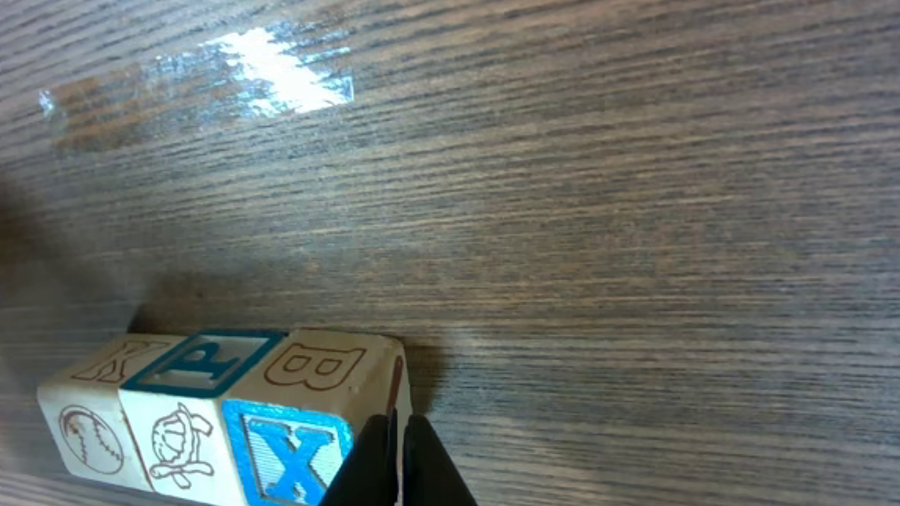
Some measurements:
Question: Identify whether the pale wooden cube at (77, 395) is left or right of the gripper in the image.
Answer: Confirmed: left.

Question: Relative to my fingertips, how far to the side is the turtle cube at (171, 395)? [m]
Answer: Just about 0.048 meters to the left.

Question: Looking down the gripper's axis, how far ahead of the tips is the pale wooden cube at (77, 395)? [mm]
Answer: 21 millimeters or so.

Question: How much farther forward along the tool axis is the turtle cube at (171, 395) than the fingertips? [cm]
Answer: About 1.4 centimeters along the axis.

